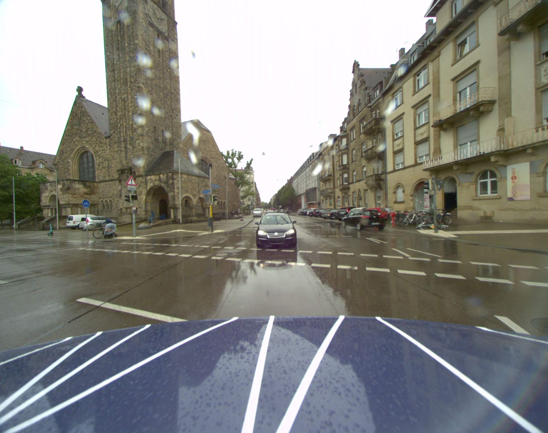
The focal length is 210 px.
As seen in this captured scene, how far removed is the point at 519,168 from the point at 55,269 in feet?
76.3

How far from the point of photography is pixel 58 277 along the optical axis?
5.91m

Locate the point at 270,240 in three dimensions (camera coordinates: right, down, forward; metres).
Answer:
(-0.13, 1.02, 8.72)

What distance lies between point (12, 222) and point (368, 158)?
5708cm

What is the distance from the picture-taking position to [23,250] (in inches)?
437

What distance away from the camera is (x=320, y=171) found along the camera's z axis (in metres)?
55.2

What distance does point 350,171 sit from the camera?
36.7 meters

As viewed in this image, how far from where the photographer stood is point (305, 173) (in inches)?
3006

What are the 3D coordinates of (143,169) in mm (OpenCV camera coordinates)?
(-17555, -6322, 27610)

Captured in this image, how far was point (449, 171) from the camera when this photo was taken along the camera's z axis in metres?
17.2

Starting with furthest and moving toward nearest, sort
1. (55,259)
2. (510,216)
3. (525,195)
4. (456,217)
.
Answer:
1. (456,217)
2. (510,216)
3. (525,195)
4. (55,259)

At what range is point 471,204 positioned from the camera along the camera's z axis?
1560 cm

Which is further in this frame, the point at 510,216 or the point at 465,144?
the point at 465,144

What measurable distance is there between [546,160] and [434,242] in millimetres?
8486

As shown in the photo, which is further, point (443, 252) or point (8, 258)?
point (443, 252)

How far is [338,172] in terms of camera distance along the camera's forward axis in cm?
4239

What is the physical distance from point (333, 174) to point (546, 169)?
1328 inches

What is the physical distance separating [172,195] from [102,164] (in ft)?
48.9

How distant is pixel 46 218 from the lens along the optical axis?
30.8 metres

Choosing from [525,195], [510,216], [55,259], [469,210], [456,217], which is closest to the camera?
[55,259]

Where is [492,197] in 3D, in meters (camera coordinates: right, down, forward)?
(14.74, -1.29, 13.99)

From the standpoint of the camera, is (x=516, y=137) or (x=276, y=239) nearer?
(x=276, y=239)

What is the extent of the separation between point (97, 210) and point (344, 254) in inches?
1509
